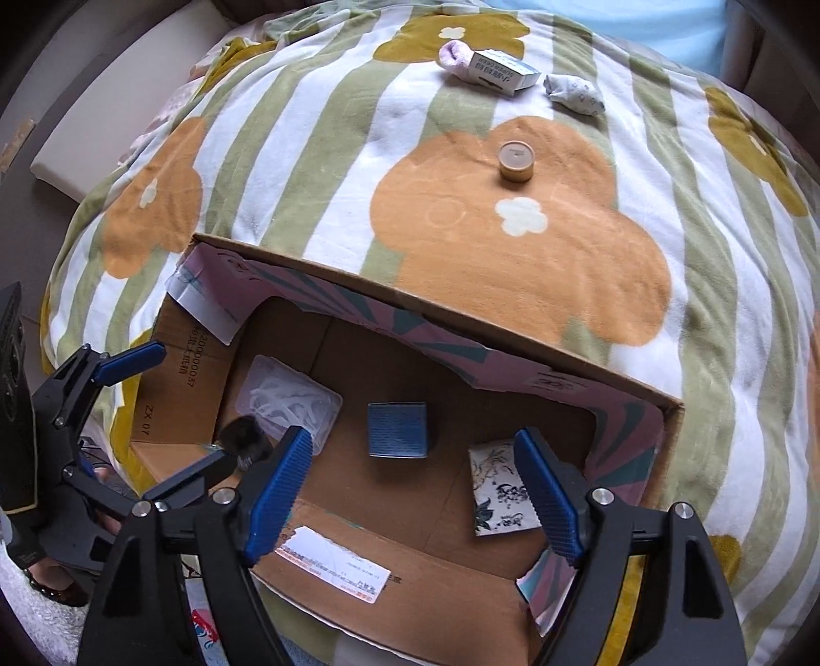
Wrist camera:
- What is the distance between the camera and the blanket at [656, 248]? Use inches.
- Estimated at 7.8 in.
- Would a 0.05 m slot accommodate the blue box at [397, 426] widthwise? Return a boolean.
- true
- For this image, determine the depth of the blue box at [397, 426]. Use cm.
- Its depth is about 19.1 cm.
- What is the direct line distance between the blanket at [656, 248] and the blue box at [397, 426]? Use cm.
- Close to 25.7 cm.
